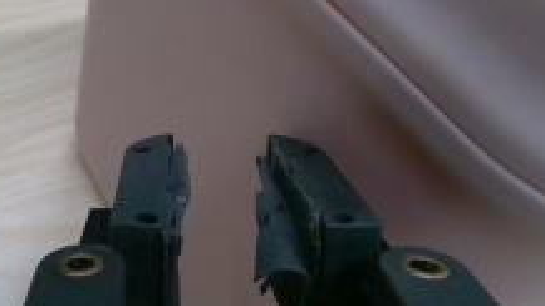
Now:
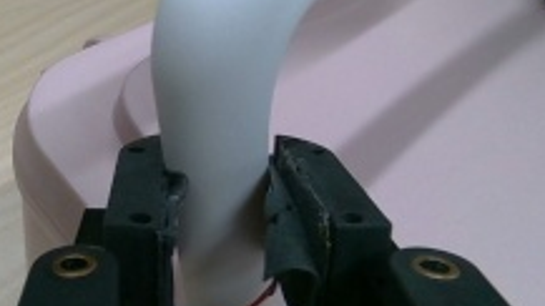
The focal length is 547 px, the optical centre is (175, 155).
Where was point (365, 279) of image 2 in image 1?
on the gripper
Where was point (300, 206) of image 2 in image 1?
on the gripper
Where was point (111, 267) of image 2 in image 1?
on the gripper
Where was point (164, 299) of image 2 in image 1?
on the gripper
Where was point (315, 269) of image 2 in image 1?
on the gripper
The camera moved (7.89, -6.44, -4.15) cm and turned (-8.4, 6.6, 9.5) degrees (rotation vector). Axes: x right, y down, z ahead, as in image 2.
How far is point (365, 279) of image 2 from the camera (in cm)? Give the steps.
In image 1: it moves with the camera, so can't triangulate
Depth by eye ~ 7.6 cm
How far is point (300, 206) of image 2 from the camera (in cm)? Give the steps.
In image 1: it moves with the camera, so can't triangulate
Depth by eye ~ 8.7 cm
